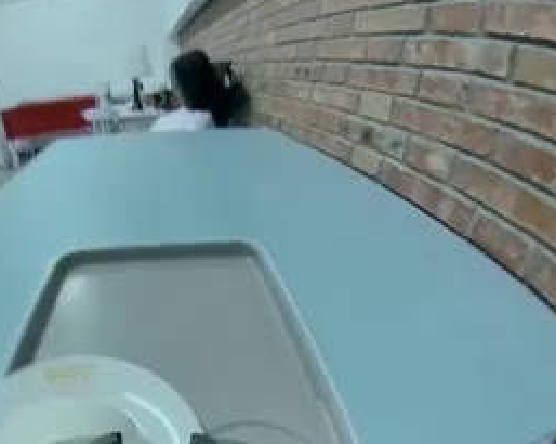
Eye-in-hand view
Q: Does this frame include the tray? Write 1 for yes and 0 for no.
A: 1
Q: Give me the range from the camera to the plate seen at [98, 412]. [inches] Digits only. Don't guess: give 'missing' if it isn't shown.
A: 6.2
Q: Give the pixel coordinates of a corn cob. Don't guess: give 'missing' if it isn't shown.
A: missing
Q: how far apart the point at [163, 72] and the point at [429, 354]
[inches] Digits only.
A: 180.1
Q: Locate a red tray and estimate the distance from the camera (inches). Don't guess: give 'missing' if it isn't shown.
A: missing
